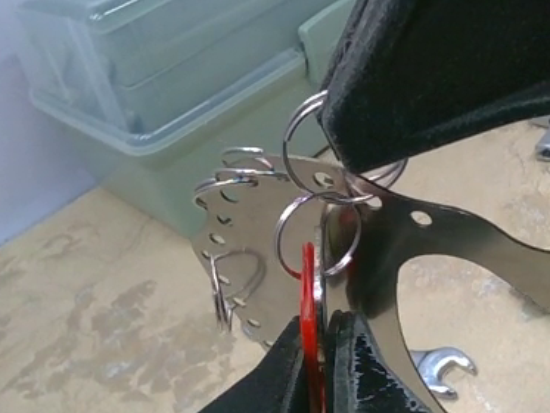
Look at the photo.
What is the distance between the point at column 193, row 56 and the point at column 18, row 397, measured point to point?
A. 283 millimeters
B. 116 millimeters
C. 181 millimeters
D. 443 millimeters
A. 283 millimeters
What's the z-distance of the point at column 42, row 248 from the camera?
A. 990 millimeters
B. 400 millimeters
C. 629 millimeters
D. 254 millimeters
C. 629 millimeters
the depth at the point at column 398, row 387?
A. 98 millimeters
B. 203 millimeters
A. 98 millimeters
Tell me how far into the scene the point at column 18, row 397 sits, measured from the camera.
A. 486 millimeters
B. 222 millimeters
A. 486 millimeters
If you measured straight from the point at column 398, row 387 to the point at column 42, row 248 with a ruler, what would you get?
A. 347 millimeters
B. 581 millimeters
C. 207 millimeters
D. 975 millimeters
B. 581 millimeters
